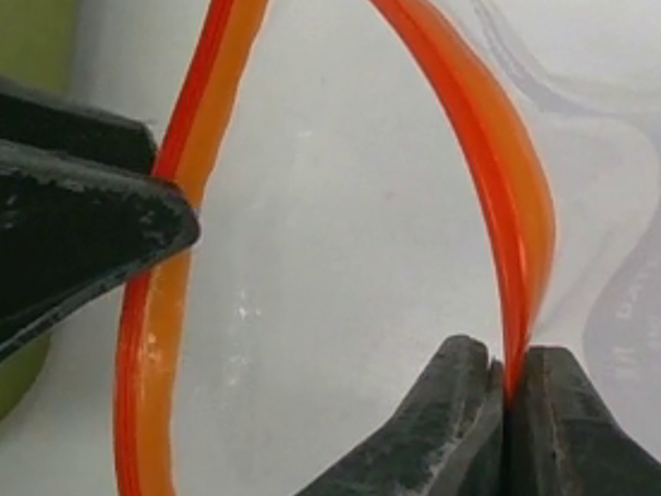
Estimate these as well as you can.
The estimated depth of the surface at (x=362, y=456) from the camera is 10.3 cm.
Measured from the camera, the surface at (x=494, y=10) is 45.3 cm away.
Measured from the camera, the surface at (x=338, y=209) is 44.6 cm away.
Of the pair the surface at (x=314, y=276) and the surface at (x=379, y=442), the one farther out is the surface at (x=314, y=276).
